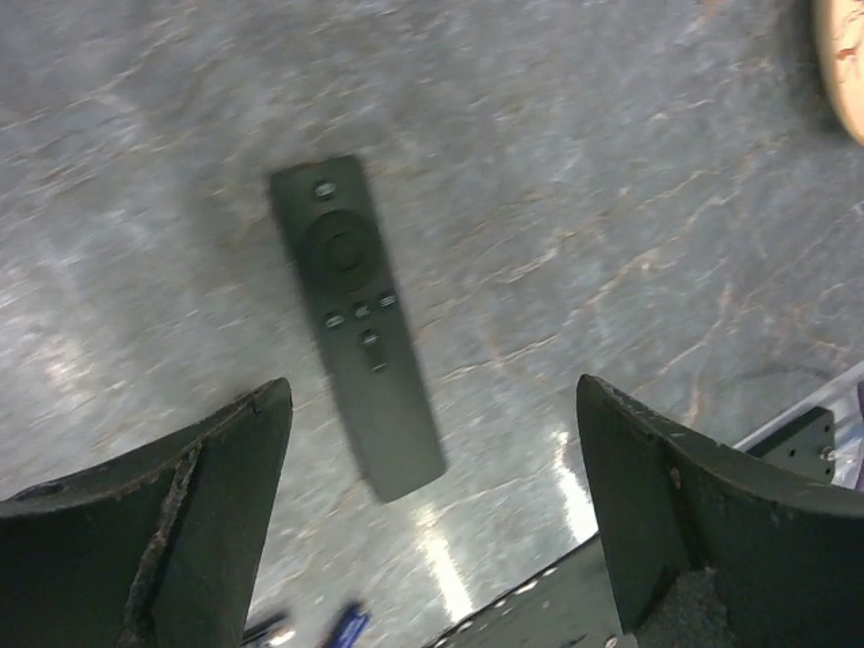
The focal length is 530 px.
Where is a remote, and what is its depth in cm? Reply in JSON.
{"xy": [321, 201], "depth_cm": 20.0}
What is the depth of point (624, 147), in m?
0.271
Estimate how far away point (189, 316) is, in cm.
20.1
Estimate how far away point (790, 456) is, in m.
0.381
